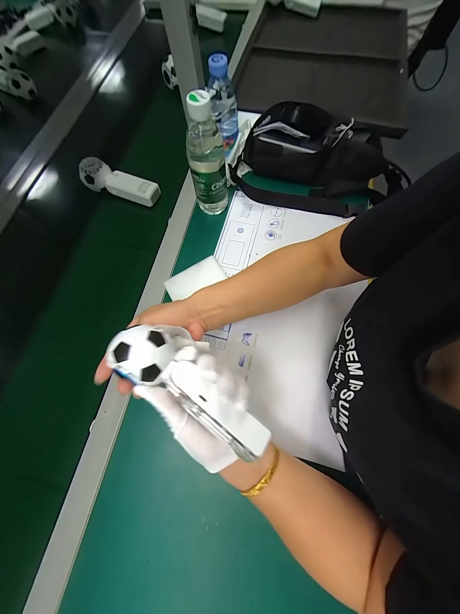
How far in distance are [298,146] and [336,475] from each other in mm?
538

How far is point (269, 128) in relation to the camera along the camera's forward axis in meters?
0.432

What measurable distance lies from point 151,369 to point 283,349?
0.232 metres

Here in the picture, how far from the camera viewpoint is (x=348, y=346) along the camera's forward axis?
0.225 meters

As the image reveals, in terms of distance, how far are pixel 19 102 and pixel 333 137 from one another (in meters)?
0.934

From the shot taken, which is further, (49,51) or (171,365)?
(49,51)

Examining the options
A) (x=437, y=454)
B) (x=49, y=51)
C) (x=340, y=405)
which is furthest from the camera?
(x=49, y=51)

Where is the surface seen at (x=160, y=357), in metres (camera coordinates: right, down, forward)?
(-0.065, 0.047, 0.206)

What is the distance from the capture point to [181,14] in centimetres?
31.3

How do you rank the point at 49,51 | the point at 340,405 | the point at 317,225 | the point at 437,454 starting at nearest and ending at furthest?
the point at 437,454, the point at 340,405, the point at 317,225, the point at 49,51

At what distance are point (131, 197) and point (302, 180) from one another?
1.174 feet

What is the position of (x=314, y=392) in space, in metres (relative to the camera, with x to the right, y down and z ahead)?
(0.131, 0.133, 0.344)

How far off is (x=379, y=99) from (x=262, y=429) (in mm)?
900

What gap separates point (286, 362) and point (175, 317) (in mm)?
200

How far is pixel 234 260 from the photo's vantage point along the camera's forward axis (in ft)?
1.363

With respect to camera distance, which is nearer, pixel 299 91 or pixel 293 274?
pixel 293 274

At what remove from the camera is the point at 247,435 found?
0.609ft

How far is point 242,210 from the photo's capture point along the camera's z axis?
1.499ft

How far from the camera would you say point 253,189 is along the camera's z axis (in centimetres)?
43.9

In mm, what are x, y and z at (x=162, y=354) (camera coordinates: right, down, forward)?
(-63, 45, 208)

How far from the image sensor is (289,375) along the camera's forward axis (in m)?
0.354

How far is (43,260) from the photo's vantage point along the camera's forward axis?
40.13 inches

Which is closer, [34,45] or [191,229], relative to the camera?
[191,229]
